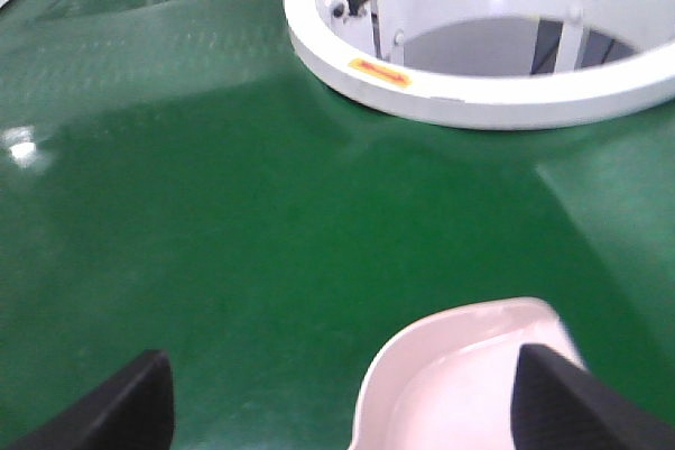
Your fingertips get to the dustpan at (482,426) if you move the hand 3.8 inches to the right, 6.9 inches down and 7.8 inches forward.
